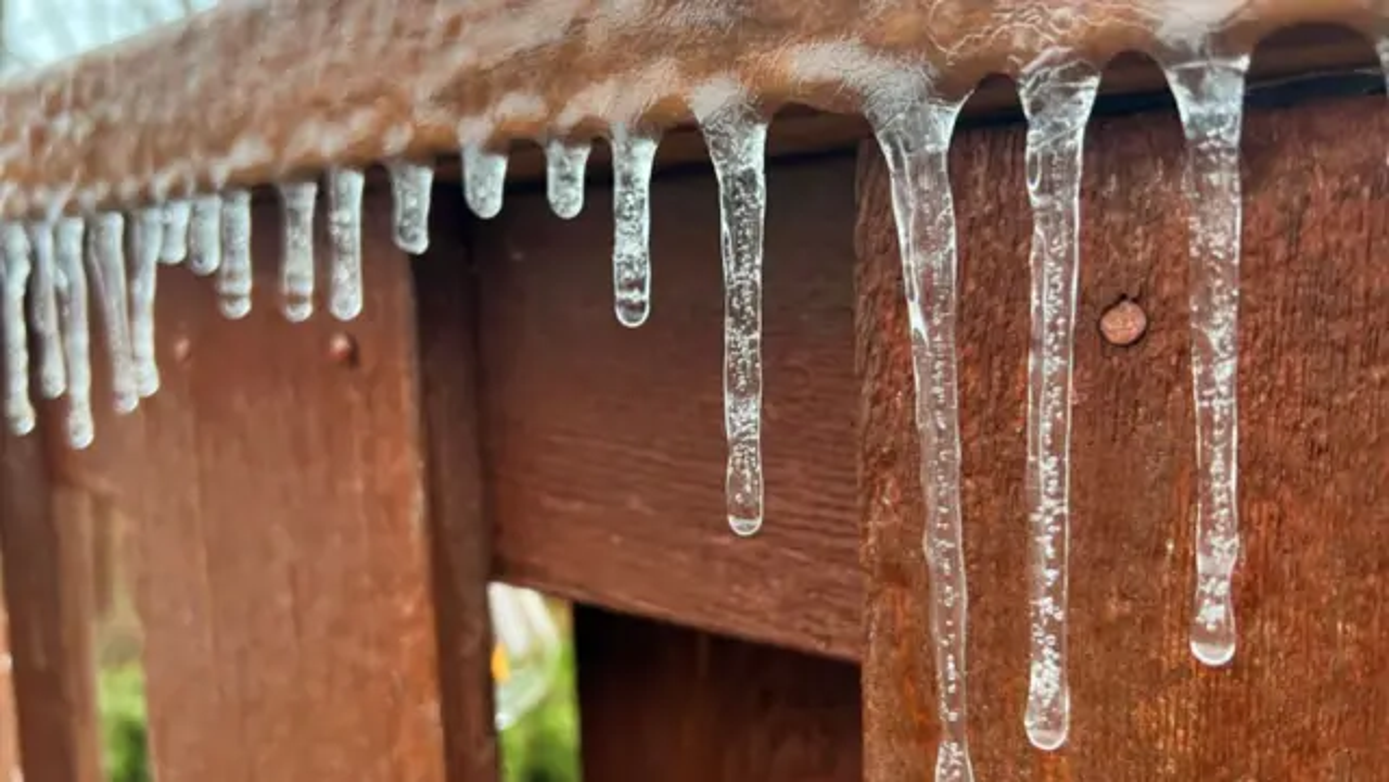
Measured in 3D, the distance from the icicle @ (1053, 368) to the wooden plank @ (660, 411) is 12 cm.
The straight-line distance between the spot at (1105, 626) and the spot at (1366, 376) is 6 cm.
Of the two, the icicle @ (1053, 368) and the wooden plank @ (660, 411), the farther is the wooden plank.
The straight-line distance between the spot at (691, 203) and the spot at (658, 591) is 8 cm.
The spot at (1366, 376) lies at roughly 33 cm from the camera.
The spot at (1105, 626) appears at a camera distance of 35 cm.
The estimated depth of the spot at (691, 203) from the camera is 42 cm.
The depth of the spot at (658, 591) is 44 cm.
